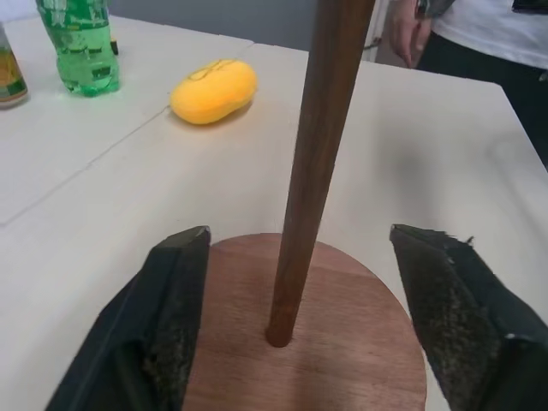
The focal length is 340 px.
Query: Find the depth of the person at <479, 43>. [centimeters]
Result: 66.9 centimeters
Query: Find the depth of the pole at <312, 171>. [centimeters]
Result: 8.5 centimeters
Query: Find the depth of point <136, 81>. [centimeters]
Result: 41.3 centimeters
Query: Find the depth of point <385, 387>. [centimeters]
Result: 15.0 centimeters
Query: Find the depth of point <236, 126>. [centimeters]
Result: 35.0 centimeters
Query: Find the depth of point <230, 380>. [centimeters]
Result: 14.8 centimeters
